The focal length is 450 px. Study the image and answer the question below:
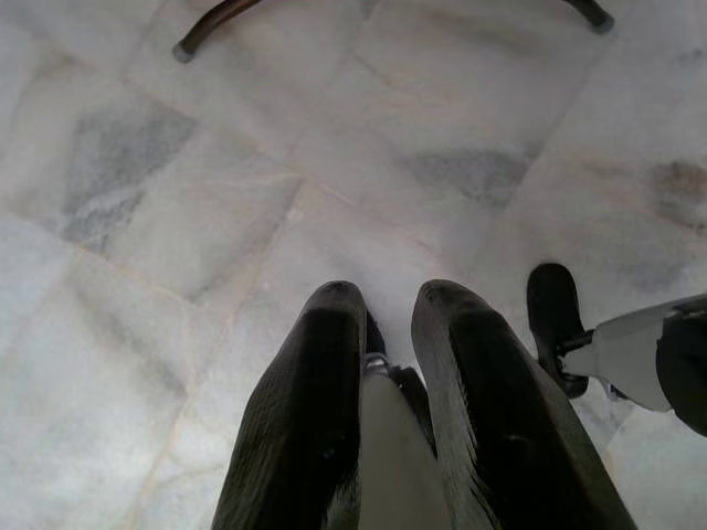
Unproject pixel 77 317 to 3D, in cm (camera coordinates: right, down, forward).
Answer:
(-42.4, 7.8, 67.4)

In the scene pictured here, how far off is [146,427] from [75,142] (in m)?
0.445

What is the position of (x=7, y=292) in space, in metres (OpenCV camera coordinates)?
(-0.531, 0.040, 0.675)

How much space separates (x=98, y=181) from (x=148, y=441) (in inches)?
15.72

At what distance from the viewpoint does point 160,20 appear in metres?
0.684

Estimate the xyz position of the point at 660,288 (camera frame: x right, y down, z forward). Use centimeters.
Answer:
(45.2, 3.4, 67.4)

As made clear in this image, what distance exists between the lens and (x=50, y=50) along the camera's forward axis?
2.248 feet

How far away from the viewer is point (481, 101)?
67.8 centimetres

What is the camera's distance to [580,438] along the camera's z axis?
2.66 inches

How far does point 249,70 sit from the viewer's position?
68.0 cm

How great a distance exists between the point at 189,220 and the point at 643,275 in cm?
68.7

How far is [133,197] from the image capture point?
678 millimetres

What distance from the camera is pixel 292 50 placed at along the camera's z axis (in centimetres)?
67.9

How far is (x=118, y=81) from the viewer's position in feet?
2.241

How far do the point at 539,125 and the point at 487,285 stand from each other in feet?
0.838

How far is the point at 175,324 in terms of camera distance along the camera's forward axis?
67.2cm

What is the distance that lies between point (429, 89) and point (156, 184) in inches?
17.20

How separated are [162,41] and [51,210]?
308 mm
